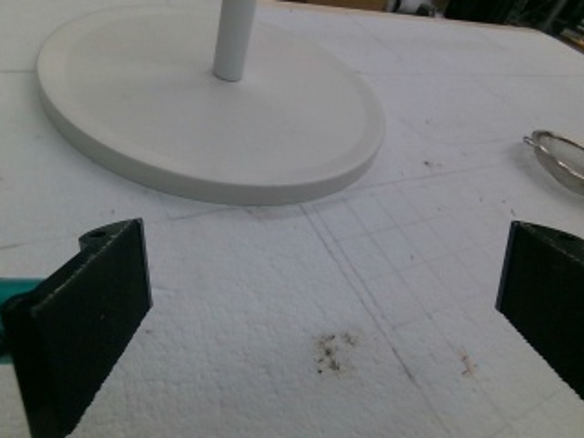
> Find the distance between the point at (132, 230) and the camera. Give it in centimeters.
8.6cm or so.
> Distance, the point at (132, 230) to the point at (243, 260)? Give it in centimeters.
That's roughly 8.4cm.
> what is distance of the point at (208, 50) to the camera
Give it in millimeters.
It's 271mm away.
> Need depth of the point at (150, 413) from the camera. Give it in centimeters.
It's about 11.8cm away.
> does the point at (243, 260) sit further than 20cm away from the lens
No
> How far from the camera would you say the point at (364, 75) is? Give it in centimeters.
The point at (364, 75) sits about 33.4cm away.
